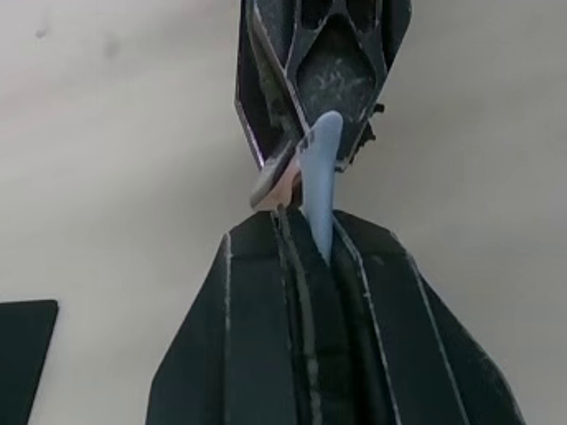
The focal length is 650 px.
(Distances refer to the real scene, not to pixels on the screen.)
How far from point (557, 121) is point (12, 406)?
19.5 cm

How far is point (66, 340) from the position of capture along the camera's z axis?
0.707 ft

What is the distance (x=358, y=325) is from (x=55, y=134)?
9.04 inches

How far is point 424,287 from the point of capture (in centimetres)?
7.2

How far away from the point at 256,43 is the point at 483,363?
0.072 meters

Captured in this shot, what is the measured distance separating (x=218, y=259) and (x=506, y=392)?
0.112 ft

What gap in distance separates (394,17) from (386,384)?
7.3cm

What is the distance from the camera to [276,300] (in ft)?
0.224

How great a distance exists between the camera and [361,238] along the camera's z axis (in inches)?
3.18

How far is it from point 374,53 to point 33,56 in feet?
0.789

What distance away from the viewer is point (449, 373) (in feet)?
0.209

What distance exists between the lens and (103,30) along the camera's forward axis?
0.293 metres

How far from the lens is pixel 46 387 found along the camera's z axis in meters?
0.209

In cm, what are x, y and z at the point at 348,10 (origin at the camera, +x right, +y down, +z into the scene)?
(1.1, -3.5, 11.0)

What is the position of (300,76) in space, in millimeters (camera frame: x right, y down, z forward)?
(3, -23, 108)

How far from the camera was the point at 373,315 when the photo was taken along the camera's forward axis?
6.7 centimetres

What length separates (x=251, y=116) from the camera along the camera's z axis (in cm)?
14.0

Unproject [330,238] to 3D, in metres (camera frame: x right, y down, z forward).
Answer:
(0.006, 0.003, 0.083)
